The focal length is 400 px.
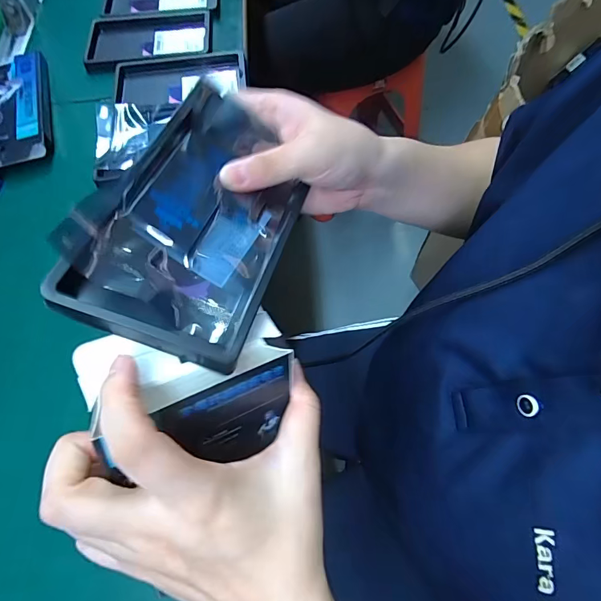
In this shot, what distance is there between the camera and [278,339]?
0.214m

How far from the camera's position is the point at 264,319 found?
0.219 m

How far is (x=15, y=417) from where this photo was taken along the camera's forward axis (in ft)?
1.393

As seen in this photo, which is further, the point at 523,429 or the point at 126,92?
the point at 126,92

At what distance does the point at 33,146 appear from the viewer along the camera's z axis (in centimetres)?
43.8

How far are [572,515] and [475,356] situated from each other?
0.096 m

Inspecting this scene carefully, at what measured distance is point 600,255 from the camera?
0.645 ft

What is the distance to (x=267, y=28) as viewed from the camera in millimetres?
778

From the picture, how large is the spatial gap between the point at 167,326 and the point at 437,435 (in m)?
0.193

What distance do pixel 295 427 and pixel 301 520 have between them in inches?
1.69

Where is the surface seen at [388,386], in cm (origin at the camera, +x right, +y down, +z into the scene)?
(7.5, 7.4, 34.3)

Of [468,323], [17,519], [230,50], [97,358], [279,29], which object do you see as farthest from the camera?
[279,29]

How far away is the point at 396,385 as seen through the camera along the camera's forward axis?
325mm

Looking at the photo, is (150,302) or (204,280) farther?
(204,280)

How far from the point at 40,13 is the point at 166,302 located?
2.142 feet

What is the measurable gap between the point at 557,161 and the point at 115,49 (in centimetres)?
58.5

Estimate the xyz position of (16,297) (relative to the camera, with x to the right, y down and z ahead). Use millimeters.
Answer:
(-307, -3, 430)

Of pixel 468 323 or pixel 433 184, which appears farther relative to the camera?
pixel 433 184

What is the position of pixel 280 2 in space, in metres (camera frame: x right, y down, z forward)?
(-0.039, -0.569, 0.761)

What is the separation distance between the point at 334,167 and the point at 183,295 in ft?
0.394

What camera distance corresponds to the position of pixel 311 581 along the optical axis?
0.185 meters

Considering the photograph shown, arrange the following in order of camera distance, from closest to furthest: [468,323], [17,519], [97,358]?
[97,358]
[468,323]
[17,519]

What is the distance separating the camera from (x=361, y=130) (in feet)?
0.854
